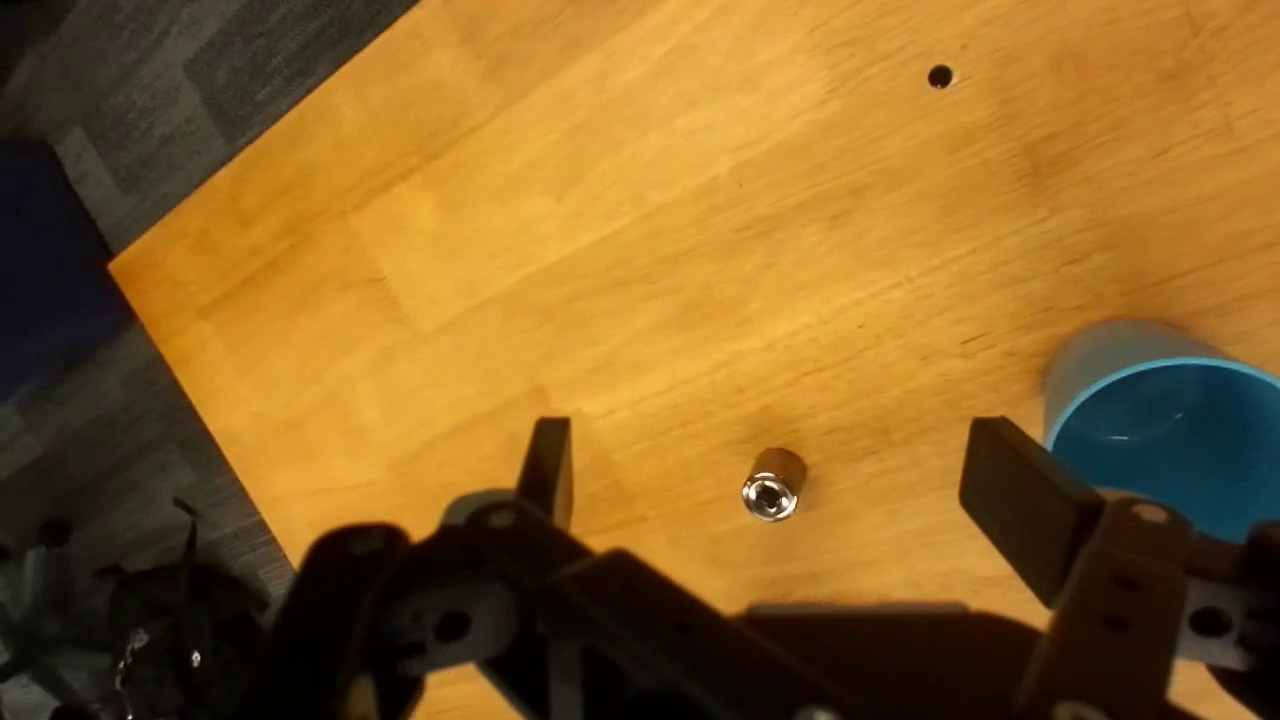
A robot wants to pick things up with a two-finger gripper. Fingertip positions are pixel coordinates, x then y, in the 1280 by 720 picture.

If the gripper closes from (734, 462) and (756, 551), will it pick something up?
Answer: No

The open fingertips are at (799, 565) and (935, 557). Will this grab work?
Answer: No

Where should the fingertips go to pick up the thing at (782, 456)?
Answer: [[734, 455], [823, 496]]

